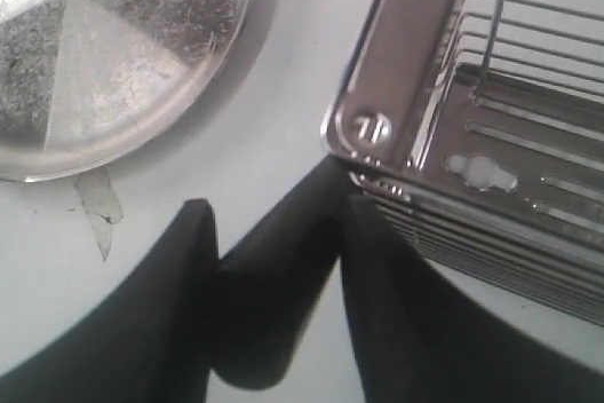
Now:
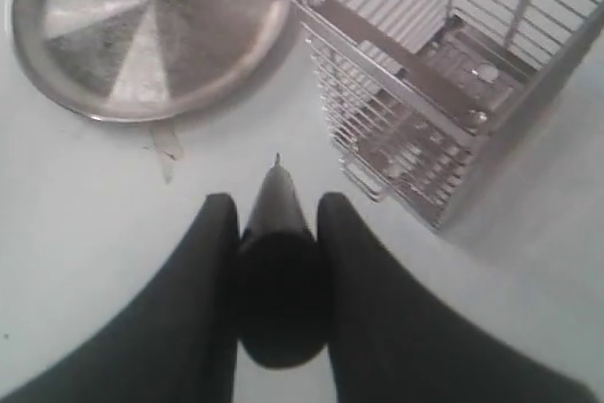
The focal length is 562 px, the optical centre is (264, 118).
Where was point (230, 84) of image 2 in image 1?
[181, 107]
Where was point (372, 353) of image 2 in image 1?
on the gripper
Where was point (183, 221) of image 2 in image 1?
hidden
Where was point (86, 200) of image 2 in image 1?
[3, 295]
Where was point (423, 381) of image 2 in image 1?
on the gripper
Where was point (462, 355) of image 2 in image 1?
on the gripper
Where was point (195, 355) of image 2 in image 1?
on the gripper
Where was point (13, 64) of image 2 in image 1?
out of view
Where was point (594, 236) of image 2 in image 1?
out of view
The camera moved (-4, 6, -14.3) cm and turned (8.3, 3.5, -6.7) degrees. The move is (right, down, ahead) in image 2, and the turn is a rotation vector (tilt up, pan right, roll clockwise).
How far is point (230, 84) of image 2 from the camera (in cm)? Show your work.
Match in image 1: (181, 107)
Lens distortion: small
Corrected for the turn = (181, 107) rotated by (-8.3, -3.5, 6.7) degrees = (142, 177)
Disparity in y = 177 - 84 = 93 px
Pixels from centre = 177 - 118 = 59 px
Depth = (focal length · move down - pixels from centre · move ahead) / disparity = (562 · 6 - 59 · (-14.3)) / 93 = (3372 - (-843.7)) / 93 = 4215.7 / 93 = 45.3 cm
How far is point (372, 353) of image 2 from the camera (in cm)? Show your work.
Match in image 1: it moves with the camera, so can't triangulate
Estimated depth ≈ 7.1 cm
